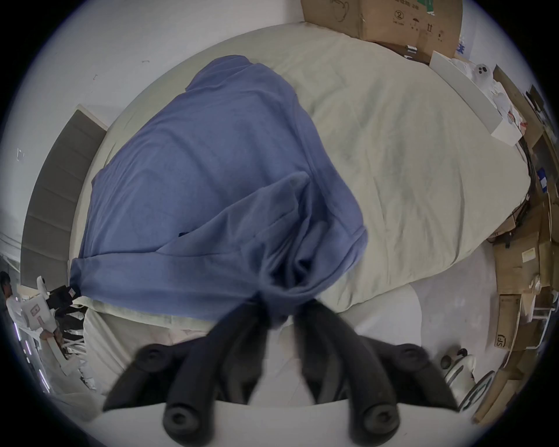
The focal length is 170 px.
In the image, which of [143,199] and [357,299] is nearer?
[357,299]

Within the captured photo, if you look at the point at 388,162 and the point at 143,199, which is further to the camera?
the point at 143,199

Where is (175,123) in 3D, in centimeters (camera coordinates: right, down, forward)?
(-16.2, -15.7, 19.4)

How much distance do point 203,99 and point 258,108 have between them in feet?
0.37

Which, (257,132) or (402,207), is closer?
(402,207)

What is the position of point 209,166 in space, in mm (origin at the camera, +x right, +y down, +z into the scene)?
(-79, -65, 169)

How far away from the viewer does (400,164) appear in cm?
13.8

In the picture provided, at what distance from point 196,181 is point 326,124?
164 millimetres

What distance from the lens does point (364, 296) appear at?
11.8 cm

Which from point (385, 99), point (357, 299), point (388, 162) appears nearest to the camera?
point (357, 299)

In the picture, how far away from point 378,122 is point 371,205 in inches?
4.56

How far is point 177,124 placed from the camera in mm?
193

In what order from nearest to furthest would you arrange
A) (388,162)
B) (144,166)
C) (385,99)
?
(388,162) < (385,99) < (144,166)

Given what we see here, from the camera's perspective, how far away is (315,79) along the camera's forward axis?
7.73 inches

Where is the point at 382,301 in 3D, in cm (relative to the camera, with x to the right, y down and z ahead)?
(9.0, 6.8, 11.6)

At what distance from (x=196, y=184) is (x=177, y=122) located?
0.439 feet

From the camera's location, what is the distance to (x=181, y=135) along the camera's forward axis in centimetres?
18.6

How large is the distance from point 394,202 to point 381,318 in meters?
0.11

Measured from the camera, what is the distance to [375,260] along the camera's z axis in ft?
0.40

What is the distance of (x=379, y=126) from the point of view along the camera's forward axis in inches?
6.02

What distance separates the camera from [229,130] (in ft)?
0.58

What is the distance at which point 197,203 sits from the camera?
0.17m

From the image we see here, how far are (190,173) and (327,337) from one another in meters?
0.20
